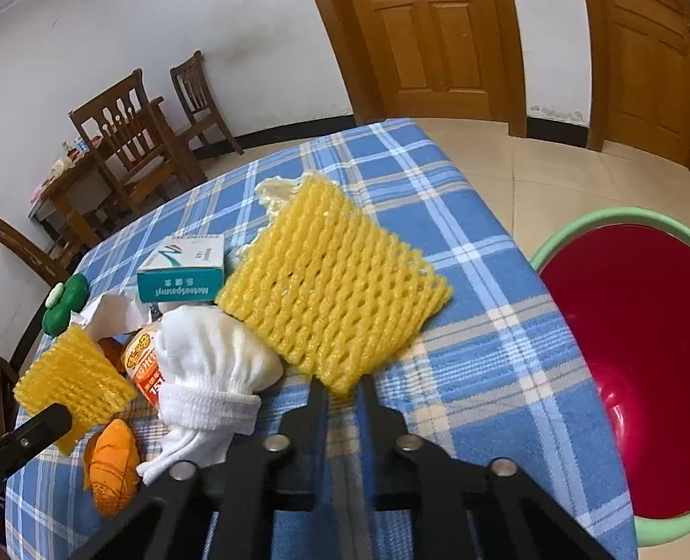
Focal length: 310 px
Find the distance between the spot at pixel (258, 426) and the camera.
13.1 cm.
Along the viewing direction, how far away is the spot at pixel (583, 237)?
19.7 cm.
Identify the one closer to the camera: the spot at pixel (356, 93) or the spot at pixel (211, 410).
The spot at pixel (211, 410).
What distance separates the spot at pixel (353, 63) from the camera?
143.0 cm.
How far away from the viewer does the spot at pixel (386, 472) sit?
6.8 cm.
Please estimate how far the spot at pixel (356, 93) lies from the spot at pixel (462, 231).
174.0 cm.
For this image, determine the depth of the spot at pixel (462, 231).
17.9 cm.
